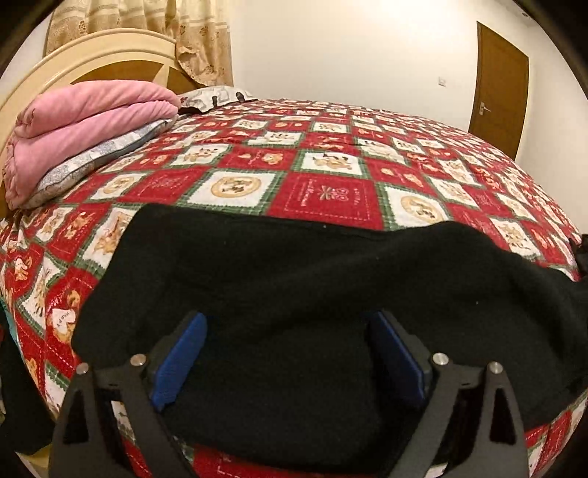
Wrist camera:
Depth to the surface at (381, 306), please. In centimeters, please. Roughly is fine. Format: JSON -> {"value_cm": 11}
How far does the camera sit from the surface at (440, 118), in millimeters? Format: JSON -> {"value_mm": 1581}
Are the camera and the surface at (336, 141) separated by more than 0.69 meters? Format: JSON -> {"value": false}
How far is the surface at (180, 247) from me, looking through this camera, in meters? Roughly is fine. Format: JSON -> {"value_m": 0.12}
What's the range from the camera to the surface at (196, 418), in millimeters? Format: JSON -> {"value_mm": 65}
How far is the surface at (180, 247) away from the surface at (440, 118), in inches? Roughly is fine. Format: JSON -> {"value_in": 99}
